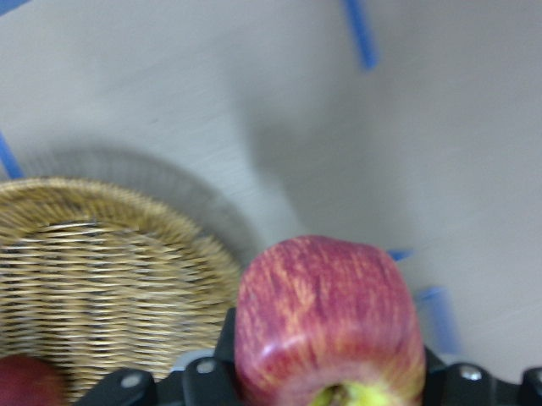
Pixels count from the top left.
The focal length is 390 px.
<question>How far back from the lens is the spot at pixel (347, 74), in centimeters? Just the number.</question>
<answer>24</answer>
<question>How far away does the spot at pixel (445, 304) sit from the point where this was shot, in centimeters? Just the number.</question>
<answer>28</answer>
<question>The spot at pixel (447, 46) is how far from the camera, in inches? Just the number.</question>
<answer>9</answer>
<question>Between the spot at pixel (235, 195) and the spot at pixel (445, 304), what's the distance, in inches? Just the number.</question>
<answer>7</answer>
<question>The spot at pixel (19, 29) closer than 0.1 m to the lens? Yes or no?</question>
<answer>No.</answer>
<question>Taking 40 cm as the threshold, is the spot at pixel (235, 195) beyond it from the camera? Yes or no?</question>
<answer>No.</answer>
